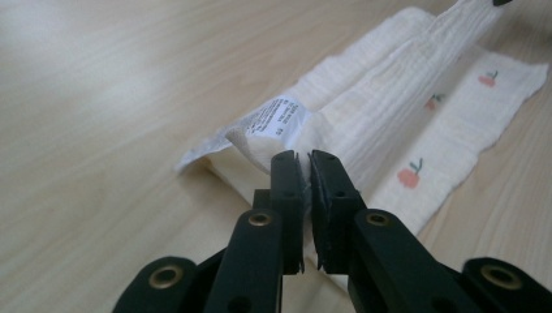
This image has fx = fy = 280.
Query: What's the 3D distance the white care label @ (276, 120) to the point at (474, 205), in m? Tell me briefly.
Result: Just about 0.145 m.
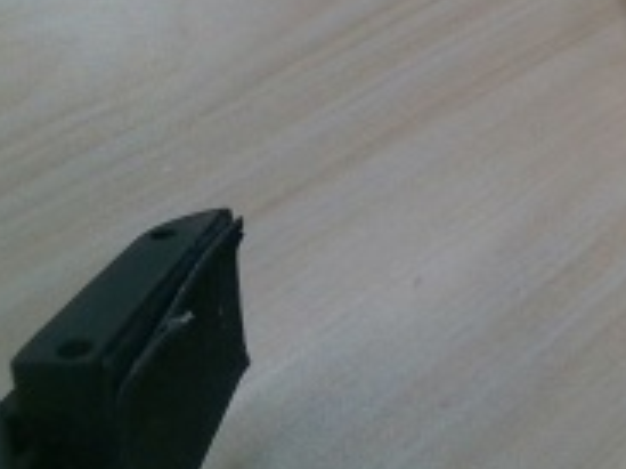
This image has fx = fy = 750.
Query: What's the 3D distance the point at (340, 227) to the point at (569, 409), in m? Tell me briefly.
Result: Just about 0.057 m.
